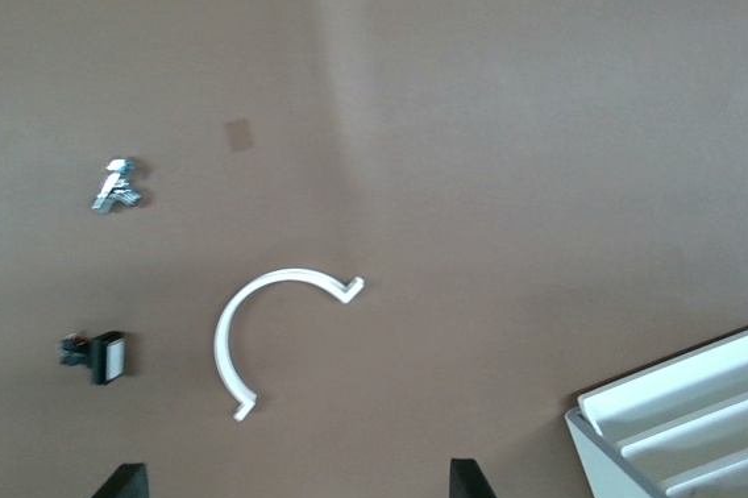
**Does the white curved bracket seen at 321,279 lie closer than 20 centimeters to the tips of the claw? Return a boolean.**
false

